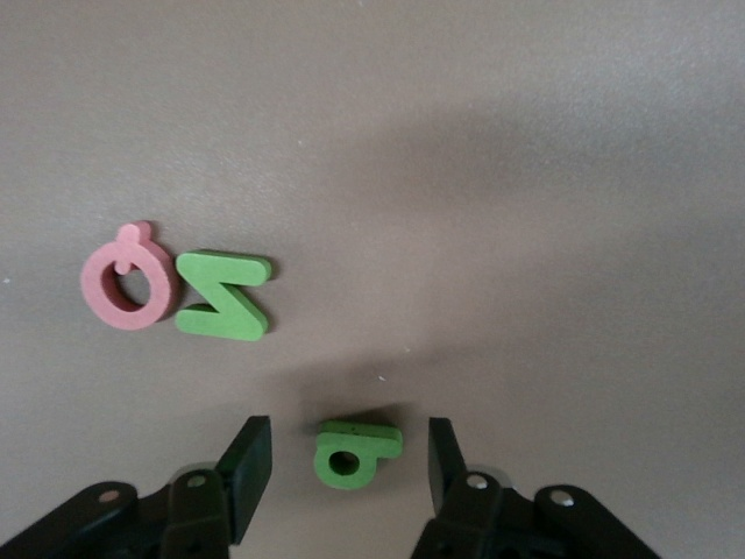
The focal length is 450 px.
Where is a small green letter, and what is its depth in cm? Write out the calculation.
Location: (355, 451)
Opposite edges: (355, 488), (361, 423)
Size in the image = sqrt((361 - 355)^2 + (488 - 423)^2) = 65 px
Real size ≈ 2.5 cm
Distance from the camera = focal length * real size / size in the image = 450 * 2.5 / 65 = 17.3 cm
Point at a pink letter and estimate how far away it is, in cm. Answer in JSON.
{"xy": [128, 278], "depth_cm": 16.7}
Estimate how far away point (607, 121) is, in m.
0.149
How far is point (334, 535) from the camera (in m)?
0.188
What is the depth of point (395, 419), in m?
0.175
